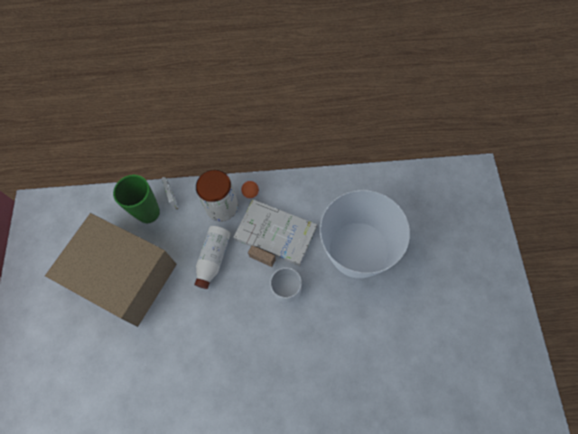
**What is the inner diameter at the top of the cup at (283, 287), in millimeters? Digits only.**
59

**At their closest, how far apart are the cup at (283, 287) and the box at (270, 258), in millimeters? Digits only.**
24

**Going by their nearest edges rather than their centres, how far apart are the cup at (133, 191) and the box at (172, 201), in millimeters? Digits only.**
24

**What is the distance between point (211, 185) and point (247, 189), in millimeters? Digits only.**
100

